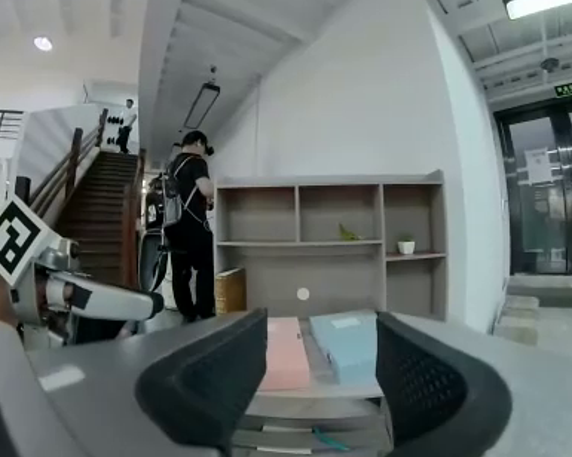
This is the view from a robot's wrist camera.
Estimate depth: the spot at pixel (520, 159).
(A) 79.1 inches (B) 318.4 inches (C) 638.6 inches (D) 158.7 inches
A
Say the depth of the spot at pixel (468, 107).
(A) 67.8 inches (B) 38.5 inches
B
Which is closer to where the photo was taken from, the spot at pixel (476, 61) or the spot at pixel (358, 98)?
(A) the spot at pixel (358, 98) (B) the spot at pixel (476, 61)
A
How far back from the spot at pixel (443, 43) is the spot at pixel (498, 49) along the optical axis?
(A) 18.1 inches (B) 37.2 inches
A
Depth reading at the spot at pixel (333, 337)?
(A) 56.2 inches (B) 25.4 inches (C) 37.8 inches (D) 83.7 inches
B
